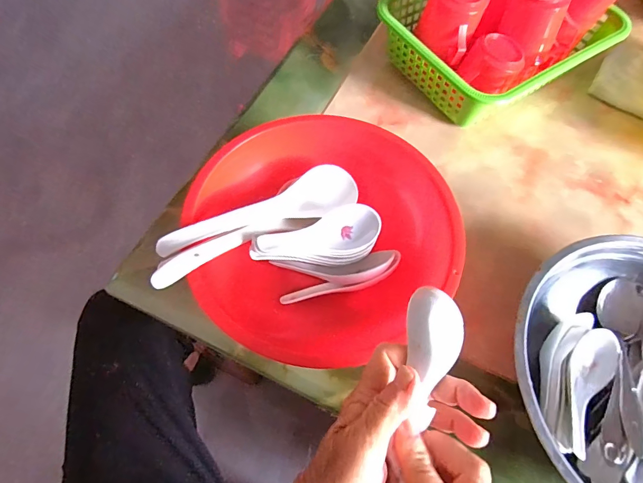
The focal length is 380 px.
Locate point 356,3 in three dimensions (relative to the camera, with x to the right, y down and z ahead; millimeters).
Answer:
(56, -384, 616)

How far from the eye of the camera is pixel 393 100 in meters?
0.532

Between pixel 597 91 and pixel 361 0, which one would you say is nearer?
pixel 597 91

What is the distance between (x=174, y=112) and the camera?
1.165 m

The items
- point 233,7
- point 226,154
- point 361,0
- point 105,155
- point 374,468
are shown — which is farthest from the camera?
point 233,7

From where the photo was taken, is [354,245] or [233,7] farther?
[233,7]

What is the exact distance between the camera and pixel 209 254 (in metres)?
0.320

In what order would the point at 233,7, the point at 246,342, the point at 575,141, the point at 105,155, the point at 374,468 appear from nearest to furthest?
the point at 374,468 < the point at 246,342 < the point at 575,141 < the point at 105,155 < the point at 233,7

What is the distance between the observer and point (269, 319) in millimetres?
346

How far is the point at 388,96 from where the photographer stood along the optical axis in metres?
0.535

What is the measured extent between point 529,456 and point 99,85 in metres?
1.347

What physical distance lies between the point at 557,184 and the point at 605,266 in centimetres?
13.3

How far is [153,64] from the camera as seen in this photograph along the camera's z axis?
3.852ft

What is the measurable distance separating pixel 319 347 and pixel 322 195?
0.159 metres

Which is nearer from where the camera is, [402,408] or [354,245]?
[402,408]

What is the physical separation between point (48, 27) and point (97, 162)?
47.0 centimetres

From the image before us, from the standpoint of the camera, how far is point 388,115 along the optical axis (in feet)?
1.695

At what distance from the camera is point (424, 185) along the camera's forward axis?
1.239ft

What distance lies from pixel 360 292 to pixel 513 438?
18.9cm

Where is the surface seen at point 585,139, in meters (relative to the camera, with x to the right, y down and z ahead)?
(0.356, -0.138, 0.516)

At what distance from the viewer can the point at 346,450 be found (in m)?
0.211

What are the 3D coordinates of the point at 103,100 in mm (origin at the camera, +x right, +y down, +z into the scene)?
(-658, -425, 1153)
